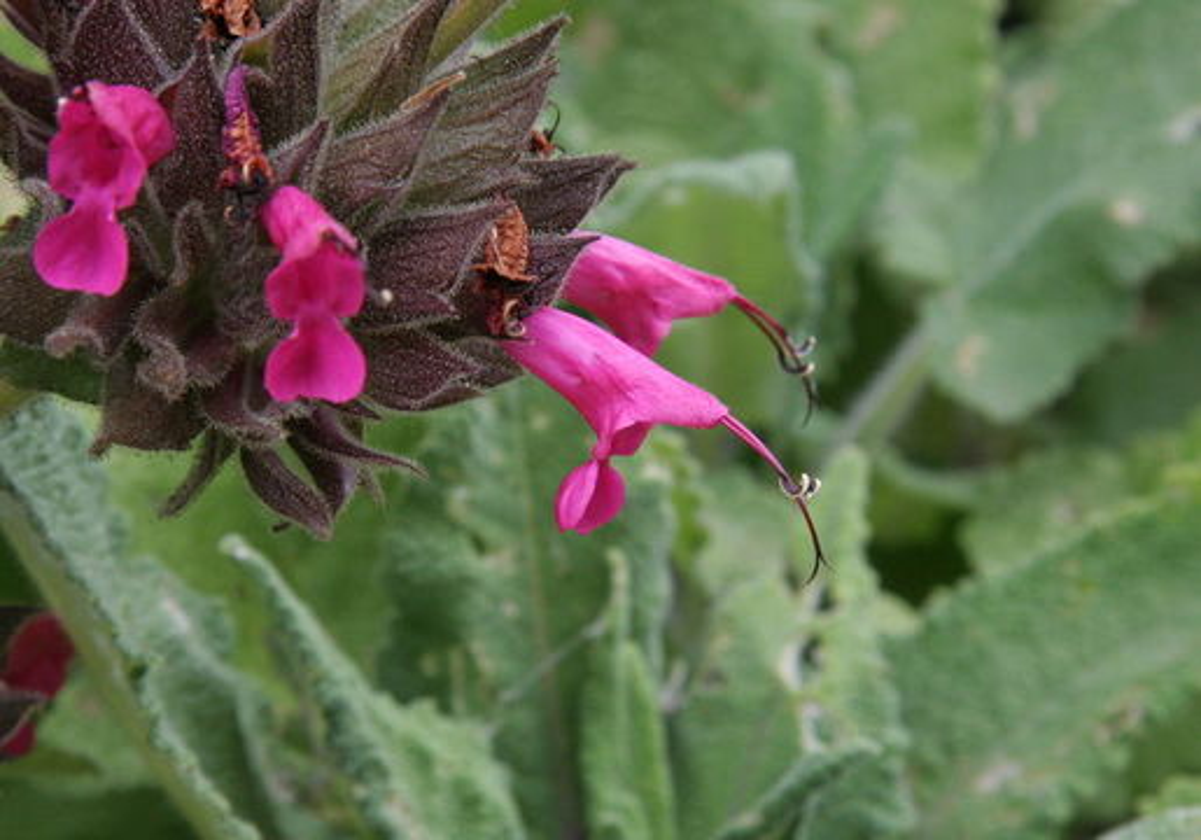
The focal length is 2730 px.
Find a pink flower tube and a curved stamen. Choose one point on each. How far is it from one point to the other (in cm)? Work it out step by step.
Pink flower tube: pixel (621, 411), depth ≈ 24.8 cm
Curved stamen: pixel (787, 486), depth ≈ 26.3 cm
Difference across the image ≈ 1.8 cm
Depth difference = 26.3 - 24.8 = 1.5 cm
Distance = sqrt(difference across the image^2 + depth difference^2) = sqrt(1.8^2 + 1.5^2) = 2.3 cm
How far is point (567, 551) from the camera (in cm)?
34.6
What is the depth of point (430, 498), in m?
0.34
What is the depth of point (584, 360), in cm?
25.0
